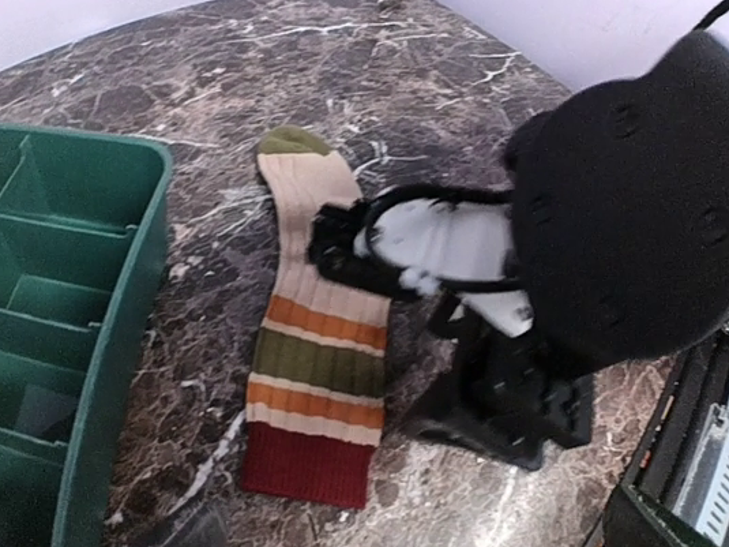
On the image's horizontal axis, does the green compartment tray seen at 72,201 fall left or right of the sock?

Left.

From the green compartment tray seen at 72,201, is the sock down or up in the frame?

Down.

